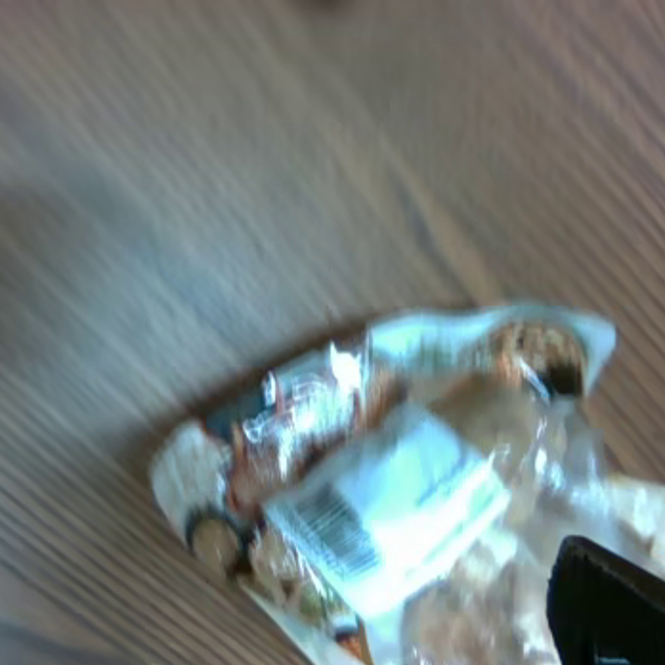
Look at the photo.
1. Does the packet appear to the right of the jaws? (Y/N)
Y
2. Is the barcode to the right of the fingers? (Y/N)
Y
